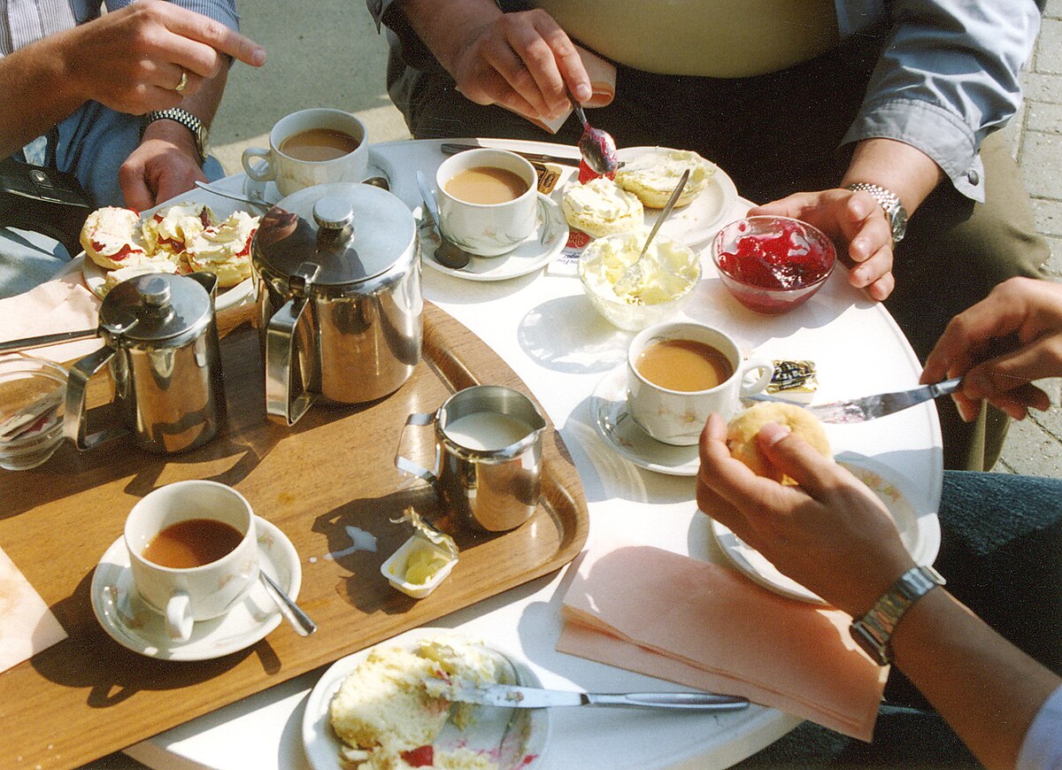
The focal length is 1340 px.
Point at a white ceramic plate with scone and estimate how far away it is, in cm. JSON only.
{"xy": [885, 493], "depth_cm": 89.7}
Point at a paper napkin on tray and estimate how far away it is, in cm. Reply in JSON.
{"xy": [719, 635], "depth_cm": 82.8}
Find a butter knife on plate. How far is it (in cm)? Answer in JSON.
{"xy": [591, 699], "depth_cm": 78.4}
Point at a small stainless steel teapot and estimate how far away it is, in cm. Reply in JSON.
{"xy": [336, 297], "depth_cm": 88.5}
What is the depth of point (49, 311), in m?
1.030
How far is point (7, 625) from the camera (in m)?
0.814
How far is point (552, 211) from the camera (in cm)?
115.3
